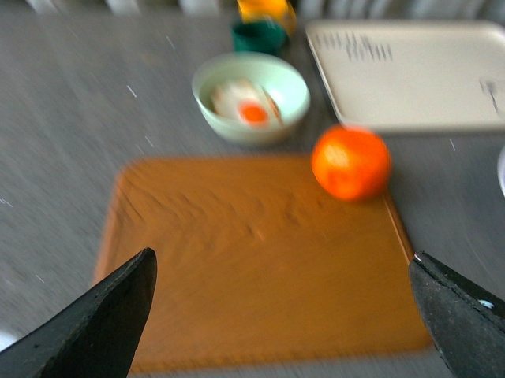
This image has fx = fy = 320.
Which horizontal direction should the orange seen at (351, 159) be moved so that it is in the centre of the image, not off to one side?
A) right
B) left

B

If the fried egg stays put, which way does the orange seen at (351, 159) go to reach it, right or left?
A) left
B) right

A

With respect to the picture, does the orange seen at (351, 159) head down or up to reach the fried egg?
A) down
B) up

B

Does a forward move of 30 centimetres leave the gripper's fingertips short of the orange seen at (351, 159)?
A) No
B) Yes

A

